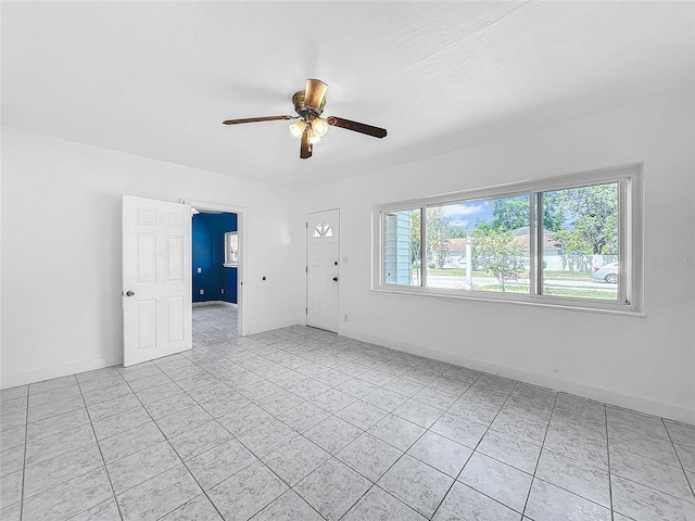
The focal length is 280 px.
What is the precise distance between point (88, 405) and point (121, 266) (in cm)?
166

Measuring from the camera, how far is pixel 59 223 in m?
3.07

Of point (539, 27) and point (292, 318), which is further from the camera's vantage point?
point (292, 318)

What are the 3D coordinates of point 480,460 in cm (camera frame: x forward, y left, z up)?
(182, -88, -132)

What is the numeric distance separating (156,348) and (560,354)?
15.4 ft

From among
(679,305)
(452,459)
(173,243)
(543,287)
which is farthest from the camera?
(173,243)

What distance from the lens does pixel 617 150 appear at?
8.11 feet

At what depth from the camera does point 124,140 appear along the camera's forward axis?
309cm

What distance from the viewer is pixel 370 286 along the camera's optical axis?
433 cm

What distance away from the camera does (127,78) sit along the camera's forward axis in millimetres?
2025

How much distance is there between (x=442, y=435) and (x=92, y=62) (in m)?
3.60

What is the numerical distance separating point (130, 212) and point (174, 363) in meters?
1.95

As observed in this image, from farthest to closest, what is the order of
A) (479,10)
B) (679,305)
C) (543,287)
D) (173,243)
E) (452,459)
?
(173,243) > (543,287) > (679,305) > (452,459) > (479,10)

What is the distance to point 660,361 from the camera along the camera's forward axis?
2307 mm

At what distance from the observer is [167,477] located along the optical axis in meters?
1.67

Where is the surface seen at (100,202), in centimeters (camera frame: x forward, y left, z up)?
(334, 298, 70)

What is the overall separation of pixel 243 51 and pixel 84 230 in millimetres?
2995

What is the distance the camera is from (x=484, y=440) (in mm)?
2027

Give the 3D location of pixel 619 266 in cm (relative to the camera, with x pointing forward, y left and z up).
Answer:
(256, -252, -6)

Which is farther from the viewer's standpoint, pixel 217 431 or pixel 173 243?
pixel 173 243

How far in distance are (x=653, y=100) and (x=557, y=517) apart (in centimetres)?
317

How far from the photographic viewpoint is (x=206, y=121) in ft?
8.69

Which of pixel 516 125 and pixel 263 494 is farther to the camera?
pixel 516 125
